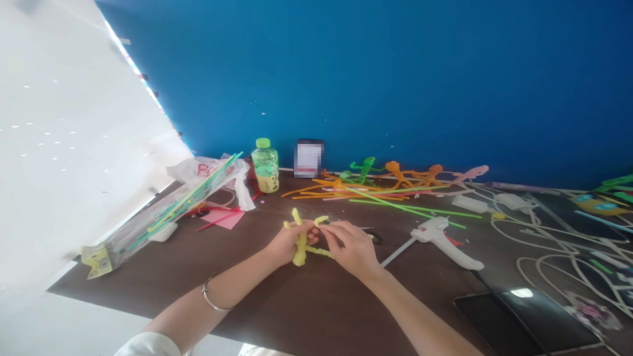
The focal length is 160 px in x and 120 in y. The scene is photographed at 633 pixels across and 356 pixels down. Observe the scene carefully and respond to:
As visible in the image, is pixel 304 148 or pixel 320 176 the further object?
pixel 320 176

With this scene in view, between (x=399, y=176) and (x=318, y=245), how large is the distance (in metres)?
0.361

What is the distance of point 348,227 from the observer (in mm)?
297

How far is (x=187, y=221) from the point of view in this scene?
34.5 centimetres

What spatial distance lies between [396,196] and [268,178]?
359 mm

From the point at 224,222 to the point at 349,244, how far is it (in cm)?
28.3

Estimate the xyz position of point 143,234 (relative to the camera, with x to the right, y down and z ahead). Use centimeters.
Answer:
(-37.1, 16.5, 28.0)

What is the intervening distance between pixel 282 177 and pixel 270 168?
5.61 inches

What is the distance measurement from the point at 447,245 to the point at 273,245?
0.348 meters

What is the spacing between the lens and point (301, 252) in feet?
1.007

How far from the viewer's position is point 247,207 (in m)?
0.368

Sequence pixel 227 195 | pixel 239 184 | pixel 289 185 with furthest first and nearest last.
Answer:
pixel 289 185
pixel 227 195
pixel 239 184

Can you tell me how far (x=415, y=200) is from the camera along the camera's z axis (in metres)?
0.515

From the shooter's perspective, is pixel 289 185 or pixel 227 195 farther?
pixel 289 185

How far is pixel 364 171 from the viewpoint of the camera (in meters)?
0.535

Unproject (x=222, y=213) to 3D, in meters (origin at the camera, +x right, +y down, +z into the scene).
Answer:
(-0.239, 0.121, 0.376)

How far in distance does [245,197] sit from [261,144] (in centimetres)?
16.9

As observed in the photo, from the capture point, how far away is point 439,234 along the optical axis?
413 mm

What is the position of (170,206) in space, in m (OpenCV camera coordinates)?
(-0.354, 0.095, 0.332)

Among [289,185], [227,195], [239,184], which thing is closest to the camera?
[239,184]

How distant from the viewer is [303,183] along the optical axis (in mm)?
524

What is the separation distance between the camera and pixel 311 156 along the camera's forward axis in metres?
0.473
